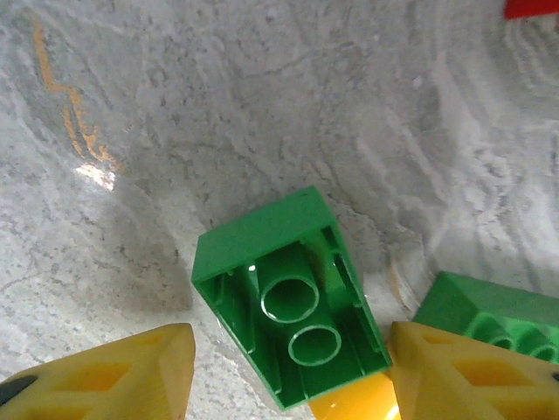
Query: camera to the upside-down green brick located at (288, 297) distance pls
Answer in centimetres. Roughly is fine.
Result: 8 cm
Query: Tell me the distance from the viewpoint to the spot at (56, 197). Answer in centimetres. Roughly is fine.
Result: 8 cm
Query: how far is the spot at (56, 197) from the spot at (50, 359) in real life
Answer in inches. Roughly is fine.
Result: 2 in
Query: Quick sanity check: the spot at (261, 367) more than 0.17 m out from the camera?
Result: no
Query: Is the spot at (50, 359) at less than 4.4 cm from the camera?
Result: no
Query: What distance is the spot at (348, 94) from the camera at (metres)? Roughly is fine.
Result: 0.08 m
